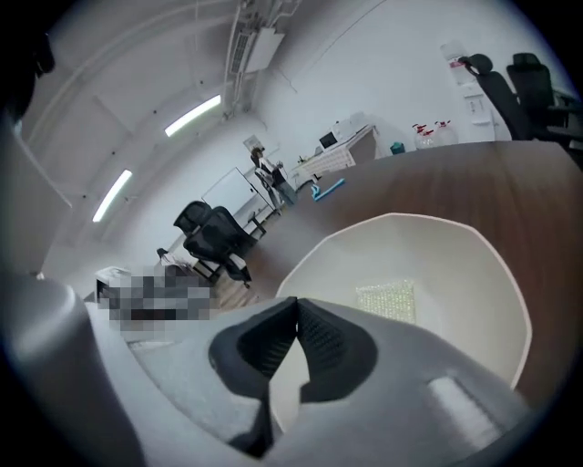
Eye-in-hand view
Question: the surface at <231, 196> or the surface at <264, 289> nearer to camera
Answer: surface at <264, 289>

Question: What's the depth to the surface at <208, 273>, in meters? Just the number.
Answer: 3.35

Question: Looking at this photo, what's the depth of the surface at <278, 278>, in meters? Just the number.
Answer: 0.44

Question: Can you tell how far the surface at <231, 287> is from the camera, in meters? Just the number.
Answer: 2.46

